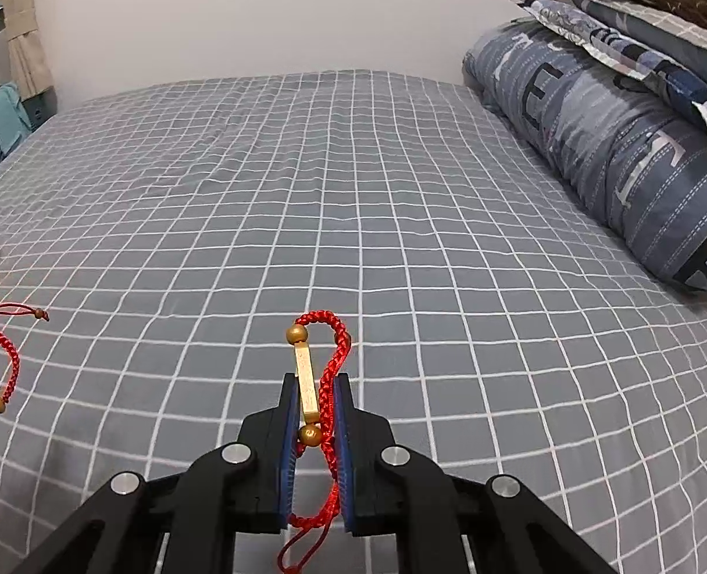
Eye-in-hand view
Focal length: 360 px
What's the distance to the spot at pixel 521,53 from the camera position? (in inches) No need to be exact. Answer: 25 in
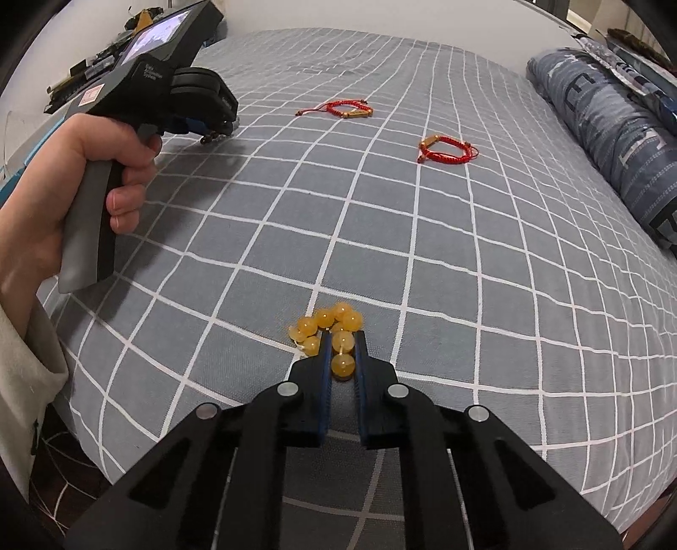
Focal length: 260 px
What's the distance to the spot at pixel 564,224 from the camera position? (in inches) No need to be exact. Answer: 8 in
